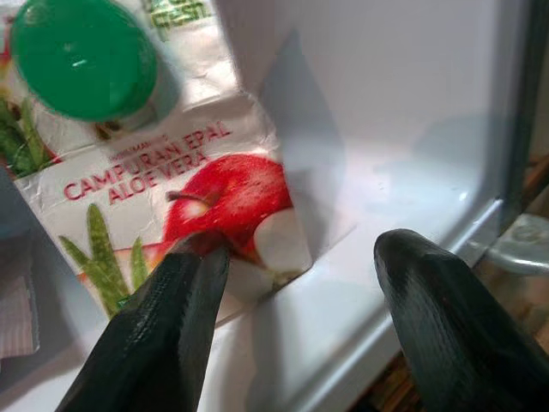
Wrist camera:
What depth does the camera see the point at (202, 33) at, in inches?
3.7 in
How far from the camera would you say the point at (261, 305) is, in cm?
13.2 cm
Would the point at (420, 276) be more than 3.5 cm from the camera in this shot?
yes
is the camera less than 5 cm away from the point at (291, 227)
no
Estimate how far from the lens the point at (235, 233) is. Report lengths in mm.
116 mm
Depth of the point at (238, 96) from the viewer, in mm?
101 mm
